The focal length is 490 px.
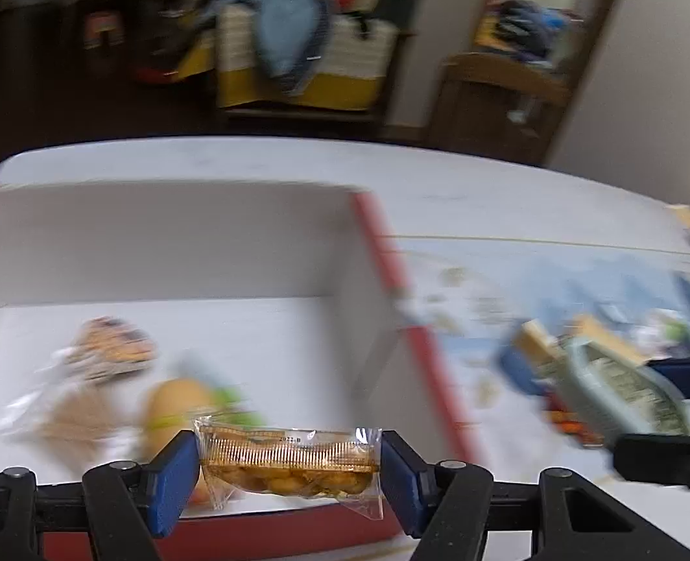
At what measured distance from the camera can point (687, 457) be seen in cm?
11.9

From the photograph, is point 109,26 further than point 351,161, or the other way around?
point 109,26

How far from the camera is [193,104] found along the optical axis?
2.13m

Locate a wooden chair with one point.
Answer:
(494, 101)

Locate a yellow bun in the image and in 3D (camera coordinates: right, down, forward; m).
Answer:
(179, 406), at (-0.090, 0.069, 0.251)

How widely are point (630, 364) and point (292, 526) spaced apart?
0.522ft

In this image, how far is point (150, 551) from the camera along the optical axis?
0.205 feet

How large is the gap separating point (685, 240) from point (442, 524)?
0.94m

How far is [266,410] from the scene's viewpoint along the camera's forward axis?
1.035 ft

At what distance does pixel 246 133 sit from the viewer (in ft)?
6.48

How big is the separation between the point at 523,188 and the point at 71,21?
3.14 m

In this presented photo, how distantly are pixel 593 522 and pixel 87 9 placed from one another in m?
3.55

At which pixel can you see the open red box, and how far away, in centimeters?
[371, 232], 31.1 centimeters

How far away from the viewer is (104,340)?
0.29 metres

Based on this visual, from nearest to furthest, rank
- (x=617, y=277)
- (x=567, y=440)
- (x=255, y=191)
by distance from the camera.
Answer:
(x=255, y=191), (x=567, y=440), (x=617, y=277)

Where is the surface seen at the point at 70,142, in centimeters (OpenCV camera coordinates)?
(-111.7, -60.4, 173.8)

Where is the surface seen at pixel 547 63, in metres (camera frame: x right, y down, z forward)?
(1.474, -1.563, 3.024)

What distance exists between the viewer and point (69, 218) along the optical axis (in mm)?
287

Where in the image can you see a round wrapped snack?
(111, 347)

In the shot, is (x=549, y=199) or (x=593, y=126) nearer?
(x=549, y=199)

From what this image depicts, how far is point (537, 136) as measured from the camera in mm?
1348
